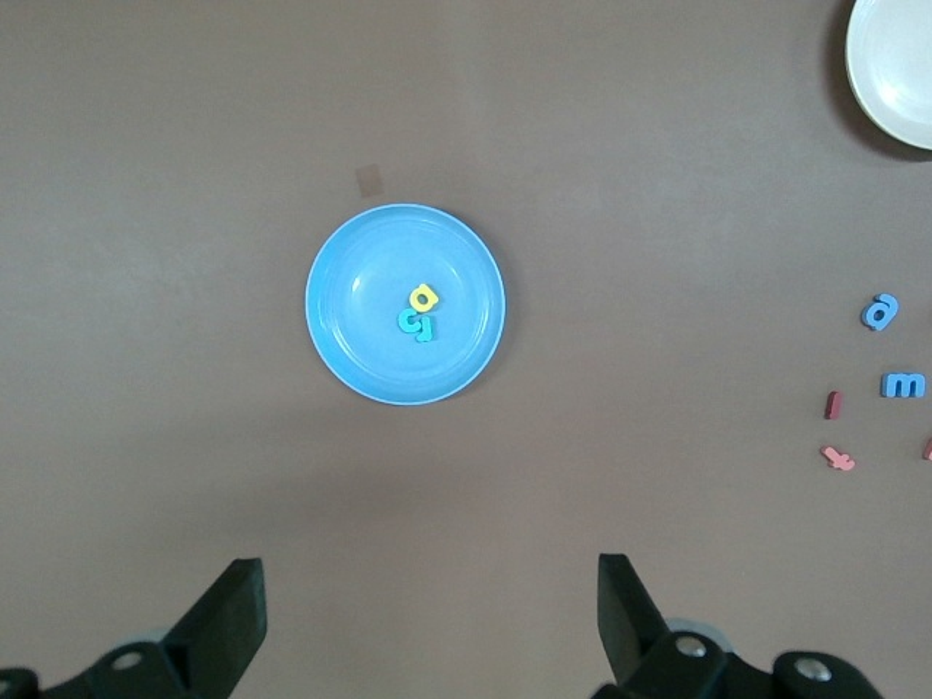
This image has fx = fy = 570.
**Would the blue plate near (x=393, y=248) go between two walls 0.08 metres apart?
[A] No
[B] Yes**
A

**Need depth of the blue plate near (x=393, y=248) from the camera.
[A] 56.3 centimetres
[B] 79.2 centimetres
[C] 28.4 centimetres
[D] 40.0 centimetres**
A

